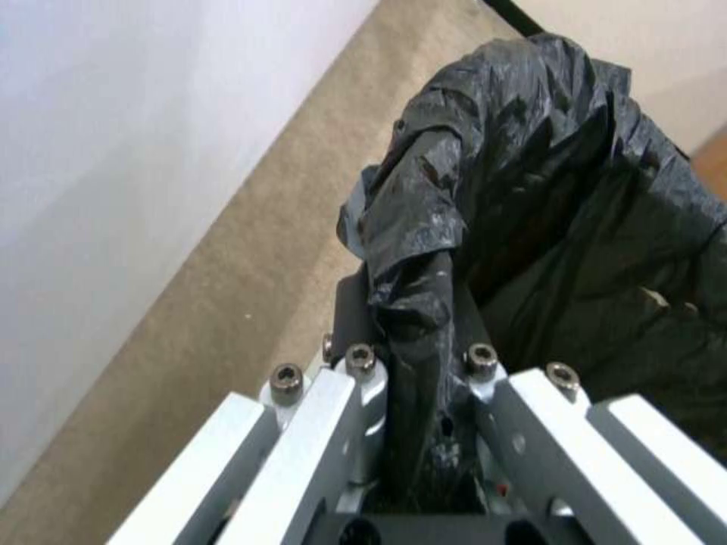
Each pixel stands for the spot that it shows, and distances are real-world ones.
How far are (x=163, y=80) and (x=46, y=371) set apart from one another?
196 millimetres

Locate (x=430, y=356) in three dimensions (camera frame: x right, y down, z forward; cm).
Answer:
(1.7, 1.6, 9.4)

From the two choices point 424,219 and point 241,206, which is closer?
point 424,219

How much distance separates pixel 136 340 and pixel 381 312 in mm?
405

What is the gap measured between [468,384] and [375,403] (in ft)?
0.077

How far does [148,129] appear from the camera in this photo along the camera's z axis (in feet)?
0.910

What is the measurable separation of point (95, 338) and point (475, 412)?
36.9cm

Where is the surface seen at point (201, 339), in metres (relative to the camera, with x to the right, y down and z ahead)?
(-0.193, 0.061, 0.438)

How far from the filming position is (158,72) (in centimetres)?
26.0

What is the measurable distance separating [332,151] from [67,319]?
0.457m

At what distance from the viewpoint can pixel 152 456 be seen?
372 mm

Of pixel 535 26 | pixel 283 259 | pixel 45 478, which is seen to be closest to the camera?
pixel 45 478

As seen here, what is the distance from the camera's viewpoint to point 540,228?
0.604ft

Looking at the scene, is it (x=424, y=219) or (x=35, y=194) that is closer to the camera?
(x=424, y=219)

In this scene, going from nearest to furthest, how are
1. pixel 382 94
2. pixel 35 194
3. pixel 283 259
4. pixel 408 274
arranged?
pixel 408 274, pixel 35 194, pixel 283 259, pixel 382 94

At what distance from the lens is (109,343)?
36.8 cm

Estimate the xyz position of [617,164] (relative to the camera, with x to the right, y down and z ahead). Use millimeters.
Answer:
(117, -37, 168)

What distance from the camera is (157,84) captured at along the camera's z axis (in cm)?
26.4

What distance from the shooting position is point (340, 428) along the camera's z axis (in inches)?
3.09

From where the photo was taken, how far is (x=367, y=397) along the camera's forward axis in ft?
0.296

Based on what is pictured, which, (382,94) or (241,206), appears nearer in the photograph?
(241,206)

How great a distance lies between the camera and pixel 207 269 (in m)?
0.477

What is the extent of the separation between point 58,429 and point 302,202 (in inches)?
14.33
